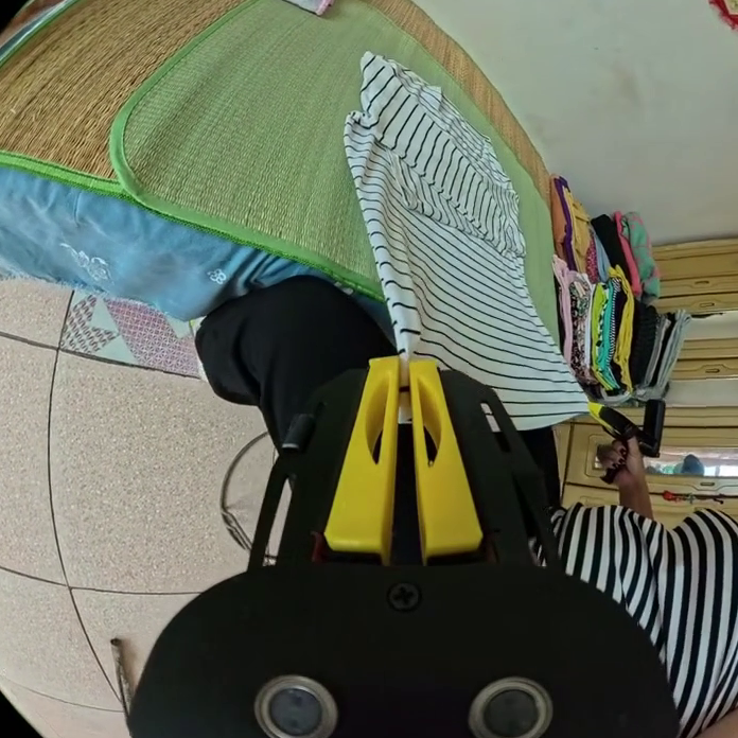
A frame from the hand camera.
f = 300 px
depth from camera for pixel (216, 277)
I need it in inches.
17.2 inches

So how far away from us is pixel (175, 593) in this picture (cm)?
87.5 centimetres

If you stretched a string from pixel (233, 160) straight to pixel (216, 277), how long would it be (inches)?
7.2 inches

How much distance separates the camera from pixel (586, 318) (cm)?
121.2 centimetres

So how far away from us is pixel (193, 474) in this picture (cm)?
99.5 centimetres

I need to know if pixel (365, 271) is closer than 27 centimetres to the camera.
no

